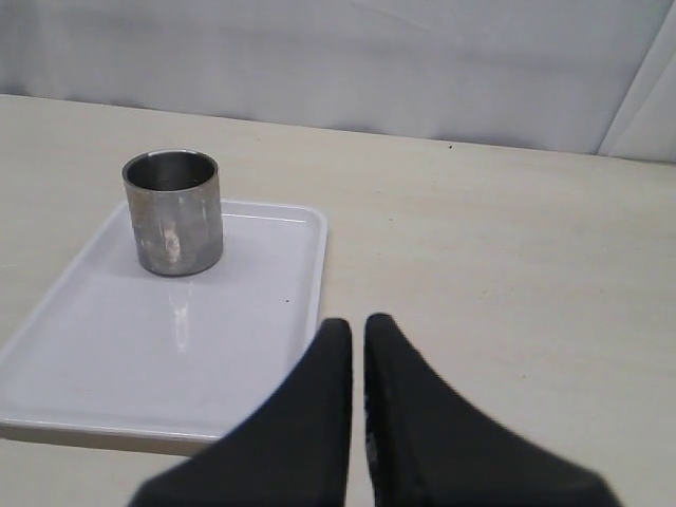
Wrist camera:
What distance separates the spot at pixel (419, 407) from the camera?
I'd estimate 77 millimetres.

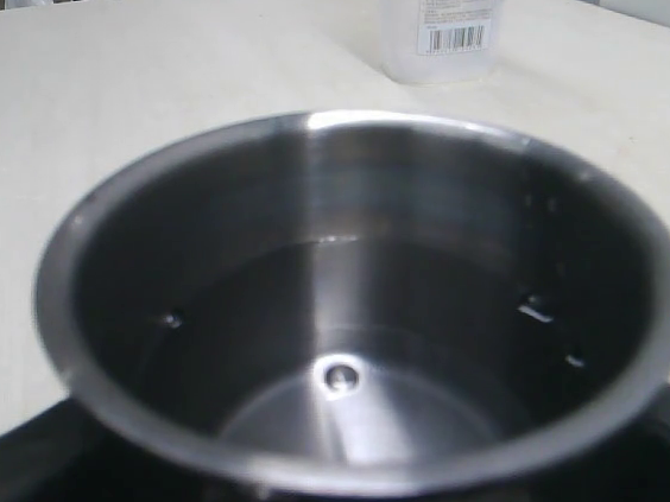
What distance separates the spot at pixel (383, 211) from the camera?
I'd estimate 121 millimetres.

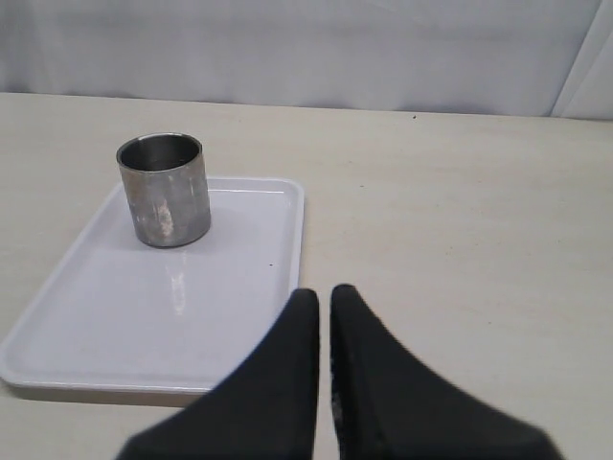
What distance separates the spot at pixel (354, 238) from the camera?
I'd estimate 452 millimetres.

